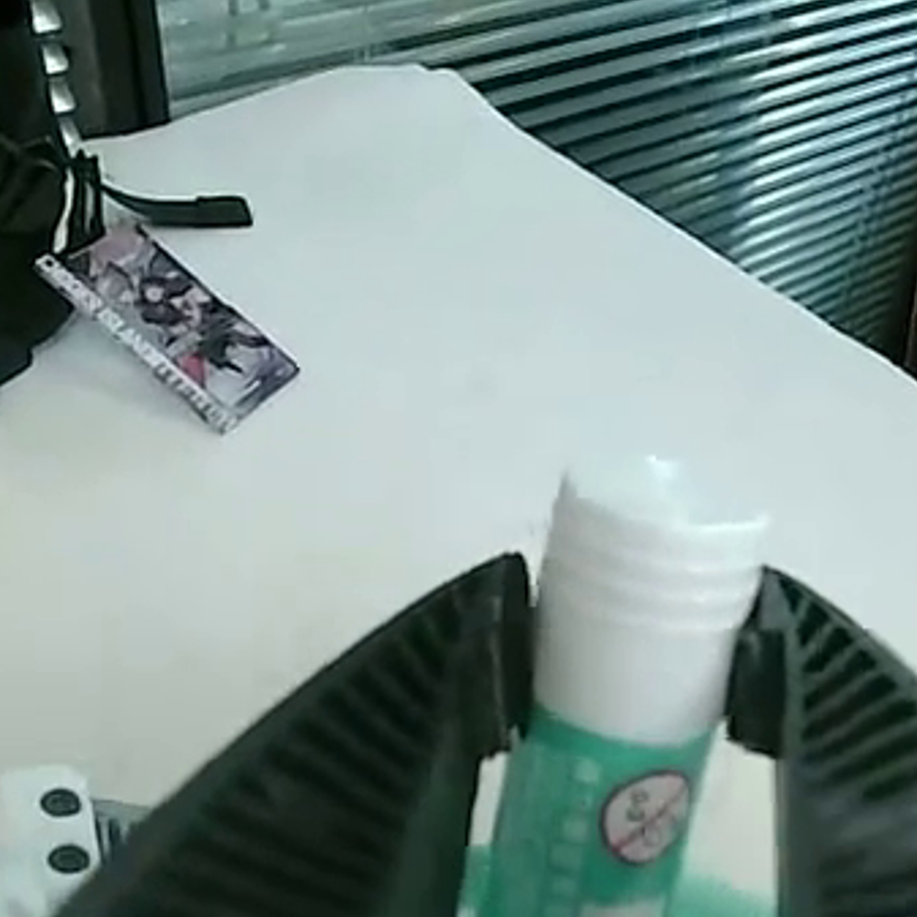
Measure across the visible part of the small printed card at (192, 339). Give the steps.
Physical size ≈ 8.7 cm
Opposite edges: (90, 247), (261, 402)
Apparent size = √((261 − 90)² + (402 − 247)²) = 231 px
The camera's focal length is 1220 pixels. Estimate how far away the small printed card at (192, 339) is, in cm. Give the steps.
Depth = focal length × physical size / apparent size = 1220 × 8.7 / 231 = 45.9 cm
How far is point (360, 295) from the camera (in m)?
0.49
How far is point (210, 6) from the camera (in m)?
0.70
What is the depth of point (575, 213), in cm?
54.5
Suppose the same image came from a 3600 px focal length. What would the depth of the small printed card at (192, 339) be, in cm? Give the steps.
Depth = focal length × physical size / apparent size = 3600 × 8.7 / 231 = 135.6 cm
